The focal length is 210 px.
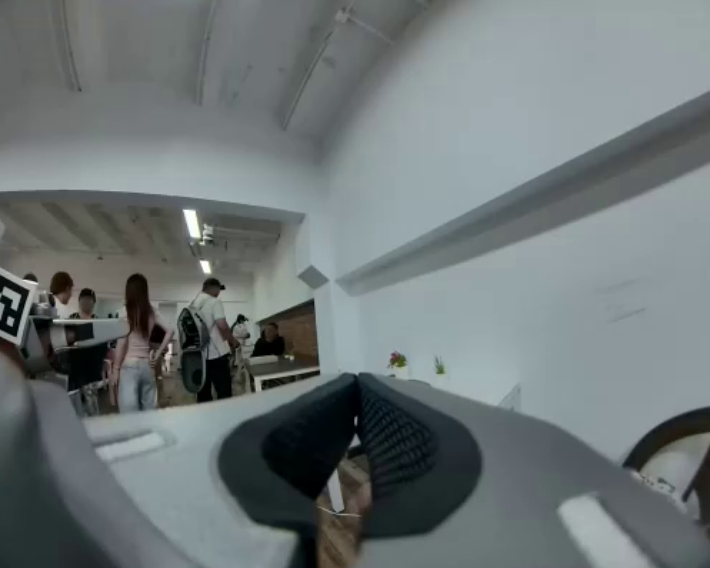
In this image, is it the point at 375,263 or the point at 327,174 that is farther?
the point at 327,174

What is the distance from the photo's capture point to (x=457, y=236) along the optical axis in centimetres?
102.6

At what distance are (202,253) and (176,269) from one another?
197.0 cm

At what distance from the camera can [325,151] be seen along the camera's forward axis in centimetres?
209.1

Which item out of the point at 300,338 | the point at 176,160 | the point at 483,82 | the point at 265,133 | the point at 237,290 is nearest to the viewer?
the point at 483,82

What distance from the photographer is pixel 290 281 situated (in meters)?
3.14

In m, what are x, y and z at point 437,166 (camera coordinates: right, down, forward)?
(0.404, -0.568, 0.916)

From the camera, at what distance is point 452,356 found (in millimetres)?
1052

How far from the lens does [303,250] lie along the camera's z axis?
6.440ft

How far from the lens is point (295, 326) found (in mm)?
3342

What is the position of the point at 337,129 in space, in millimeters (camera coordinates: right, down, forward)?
(-178, -1560, 1861)

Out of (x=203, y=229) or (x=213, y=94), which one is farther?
(x=203, y=229)

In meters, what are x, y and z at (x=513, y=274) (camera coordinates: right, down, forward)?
(0.675, -0.030, 0.795)

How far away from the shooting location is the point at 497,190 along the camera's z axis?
2.250ft

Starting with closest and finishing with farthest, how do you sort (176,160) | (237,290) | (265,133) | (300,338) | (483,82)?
(483,82) < (176,160) < (265,133) < (300,338) < (237,290)

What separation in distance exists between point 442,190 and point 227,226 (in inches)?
157.76

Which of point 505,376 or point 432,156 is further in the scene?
point 432,156

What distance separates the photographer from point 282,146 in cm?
193.4

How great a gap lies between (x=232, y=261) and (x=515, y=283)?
21.205 ft

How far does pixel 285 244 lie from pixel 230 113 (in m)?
2.11

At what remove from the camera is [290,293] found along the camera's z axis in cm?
311.7

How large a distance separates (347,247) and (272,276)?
3.10 metres

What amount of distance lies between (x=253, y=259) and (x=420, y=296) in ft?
17.76
